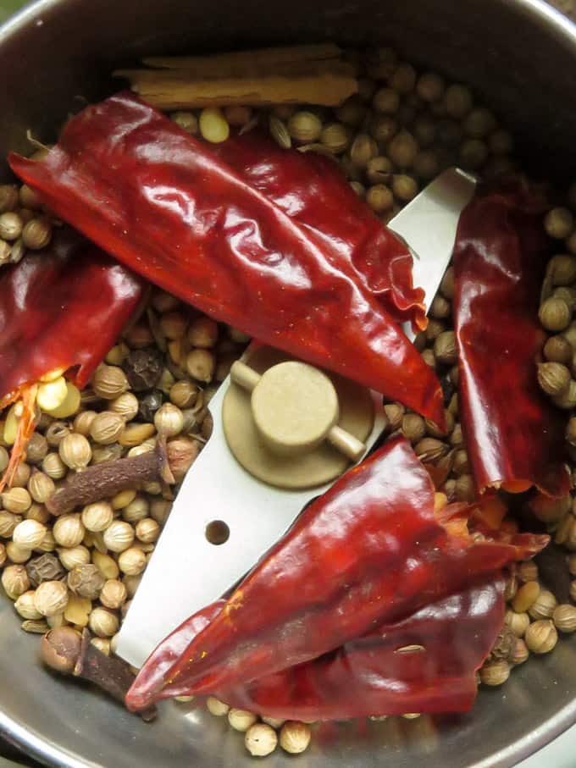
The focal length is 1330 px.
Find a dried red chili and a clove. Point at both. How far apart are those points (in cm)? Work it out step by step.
Dried red chili: pixel (240, 245), depth ≈ 15.7 cm
Clove: pixel (112, 480), depth ≈ 16.1 cm
Offset across the image ≈ 3.2 cm
Depth offset = 16.1 - 15.7 = 0.4 cm
Total distance = sqrt(offset across the image^2 + depth offset^2) = sqrt(3.2^2 + 0.4^2) = 3.2 cm
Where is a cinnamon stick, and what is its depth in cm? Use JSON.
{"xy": [239, 90], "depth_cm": 16.3}
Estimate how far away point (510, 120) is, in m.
0.168
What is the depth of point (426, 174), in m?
0.172
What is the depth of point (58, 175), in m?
0.158
